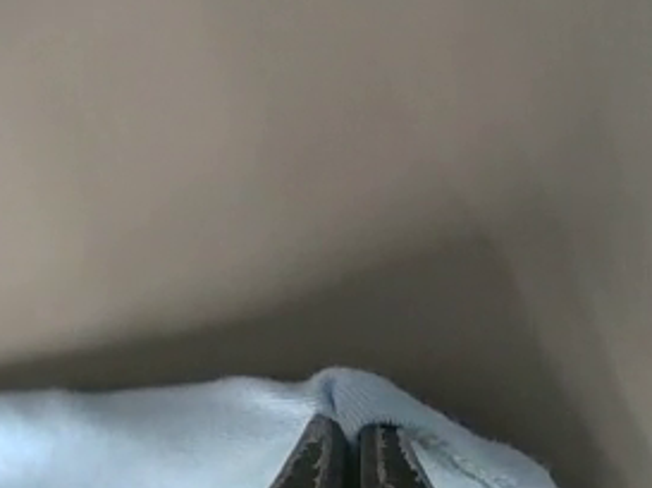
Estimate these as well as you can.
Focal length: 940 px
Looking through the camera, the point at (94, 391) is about 8.5 inches away.
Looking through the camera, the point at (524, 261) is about 6.3 inches away.
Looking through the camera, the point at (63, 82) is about 7.3 inches away.
